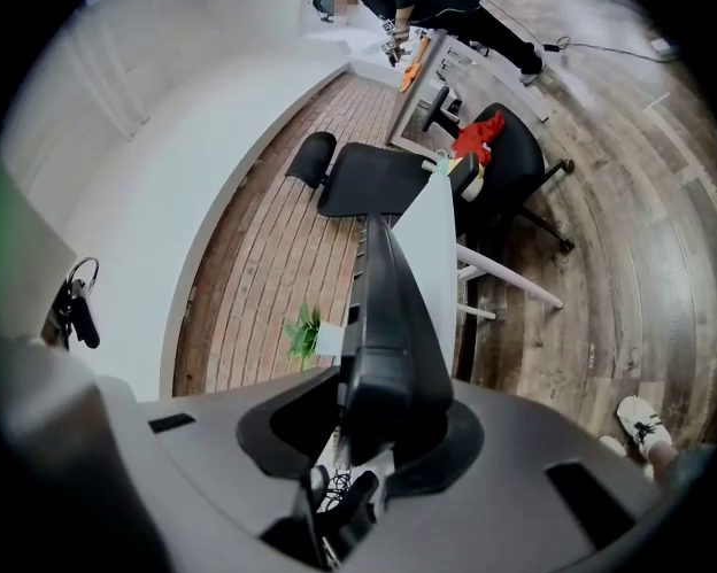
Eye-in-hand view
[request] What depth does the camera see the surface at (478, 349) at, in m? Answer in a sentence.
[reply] The range from the camera to the surface at (478, 349) is 0.800m.
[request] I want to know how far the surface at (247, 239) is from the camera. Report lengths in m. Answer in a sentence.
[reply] The depth of the surface at (247, 239) is 0.705m.
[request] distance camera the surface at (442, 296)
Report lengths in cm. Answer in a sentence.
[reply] Measured from the camera, the surface at (442, 296) is 15.1cm away.
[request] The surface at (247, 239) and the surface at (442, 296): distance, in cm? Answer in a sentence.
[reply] The surface at (442, 296) lies at a distance from the surface at (247, 239) of about 83.3cm.
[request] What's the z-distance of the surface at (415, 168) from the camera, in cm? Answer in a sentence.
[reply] In camera coordinates, the surface at (415, 168) has a depth of 72.3cm.
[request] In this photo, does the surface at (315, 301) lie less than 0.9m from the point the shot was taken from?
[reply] Yes
